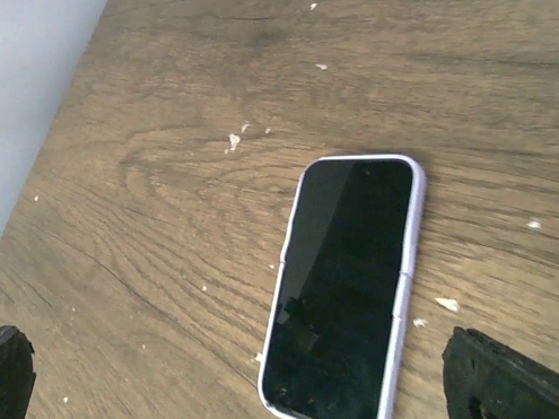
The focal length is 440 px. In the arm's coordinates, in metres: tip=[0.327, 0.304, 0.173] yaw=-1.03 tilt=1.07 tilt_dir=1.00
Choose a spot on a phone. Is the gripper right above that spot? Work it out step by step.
Phone: pixel (337, 326)
Where the gripper would land: (448, 389)
Error right in the image ≈ -0.047 m
Error up in the image ≈ 0.032 m
Image right, in the arm's axes = (cos(yaw), sin(yaw)) = (cos(-1.03), sin(-1.03)) = (0.515, -0.857)
Image up, in the arm's axes = (-sin(yaw), cos(yaw)) = (0.857, 0.515)
Move = error right × image right + error up × image up = -0.047 × (0.515, -0.857) + 0.032 × (0.857, 0.515) = (0.003, 0.057) m
New position = tip + move = (0.327, 0.304) + (0.003, 0.057) = (0.330, 0.361) m
Distance to move = √(0.003² + 0.057²) = 0.057 m
Lined up (within 0.02 m)? 0.057 ≥ 0.02, so no
